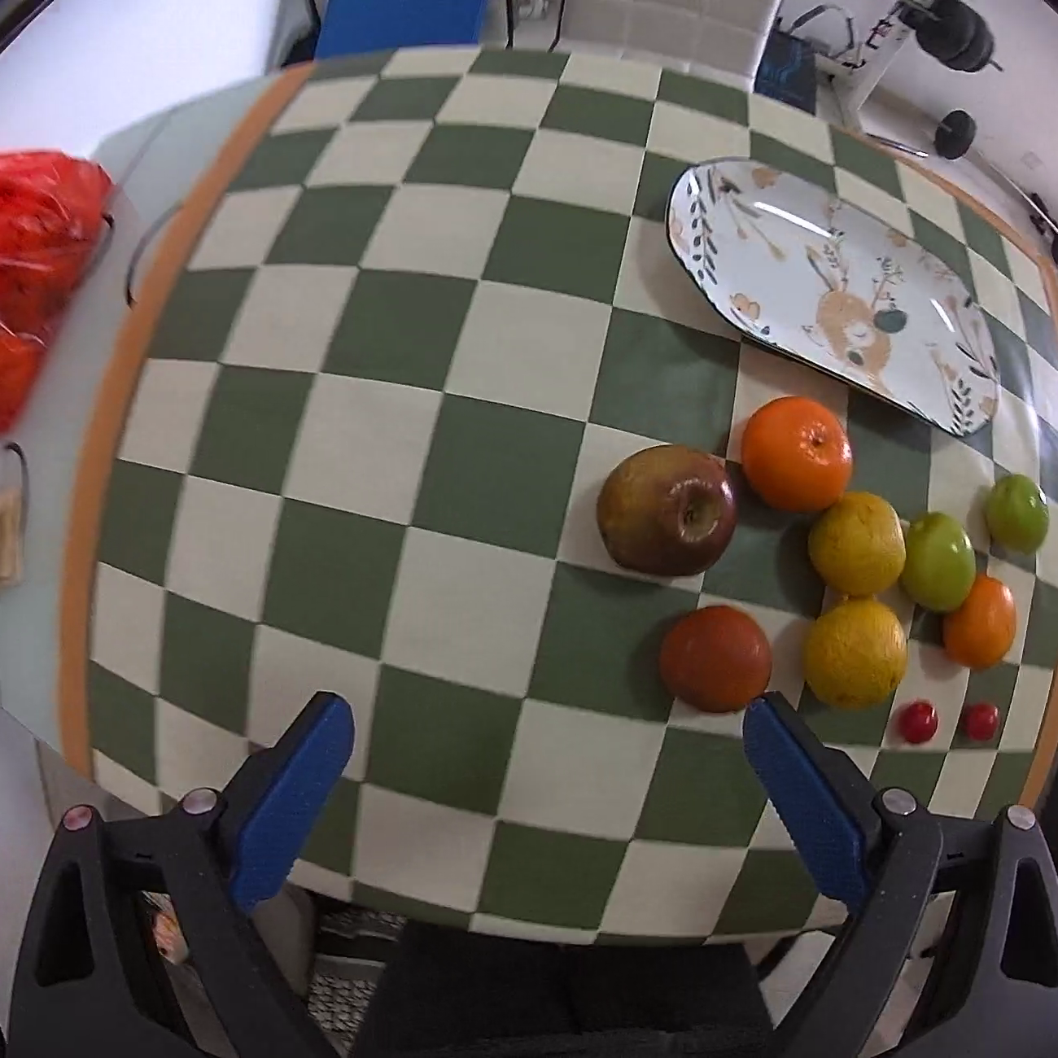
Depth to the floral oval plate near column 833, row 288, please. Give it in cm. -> The floral oval plate near column 833, row 288 appears at a camera distance of 26.0 cm.
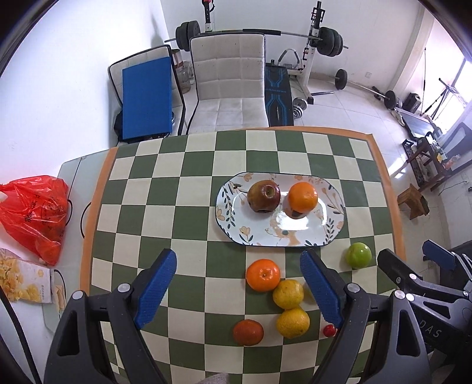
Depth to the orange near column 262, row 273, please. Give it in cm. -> The orange near column 262, row 273 appears at a camera distance of 29.2 cm.
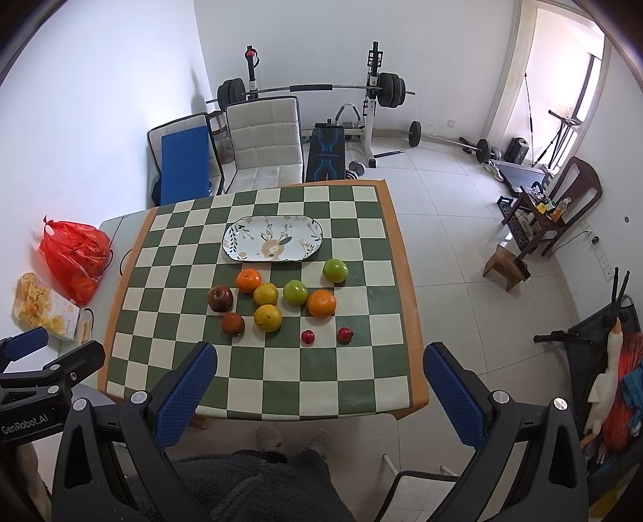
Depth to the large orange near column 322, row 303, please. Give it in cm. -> The large orange near column 322, row 303 appears at a camera distance of 53.5 cm.
